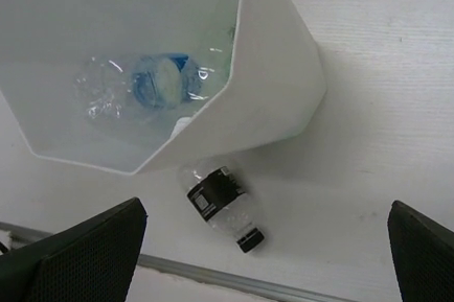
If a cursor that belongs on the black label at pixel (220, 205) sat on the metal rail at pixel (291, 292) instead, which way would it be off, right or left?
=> right
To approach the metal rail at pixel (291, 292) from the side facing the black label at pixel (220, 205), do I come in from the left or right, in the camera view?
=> left
